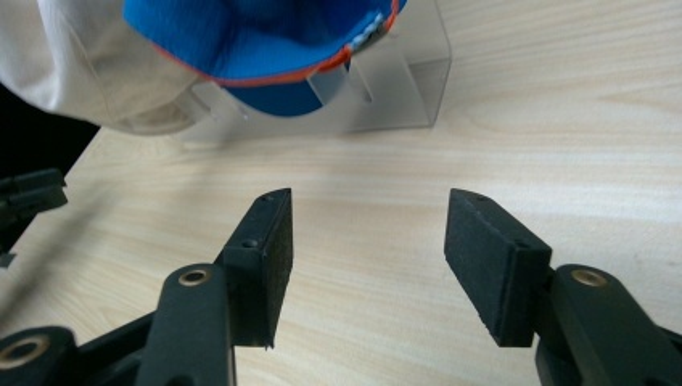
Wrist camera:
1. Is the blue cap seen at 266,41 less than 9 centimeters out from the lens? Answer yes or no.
No
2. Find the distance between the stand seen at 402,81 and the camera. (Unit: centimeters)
20.0 centimeters
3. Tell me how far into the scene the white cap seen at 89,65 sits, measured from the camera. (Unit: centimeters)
20.1 centimeters
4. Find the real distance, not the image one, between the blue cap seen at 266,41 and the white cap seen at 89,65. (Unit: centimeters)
11.5 centimeters
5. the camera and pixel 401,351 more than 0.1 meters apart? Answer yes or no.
Yes
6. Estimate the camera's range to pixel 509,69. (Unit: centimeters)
22.2 centimeters
